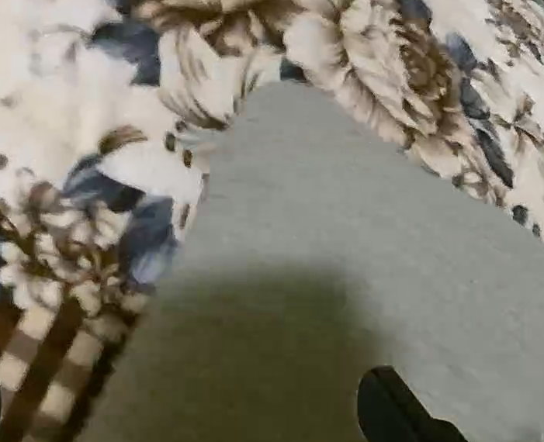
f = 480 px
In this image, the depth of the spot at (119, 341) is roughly 23cm.
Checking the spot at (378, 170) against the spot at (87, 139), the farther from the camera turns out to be the spot at (378, 170).
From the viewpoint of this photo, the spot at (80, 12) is 29cm away.
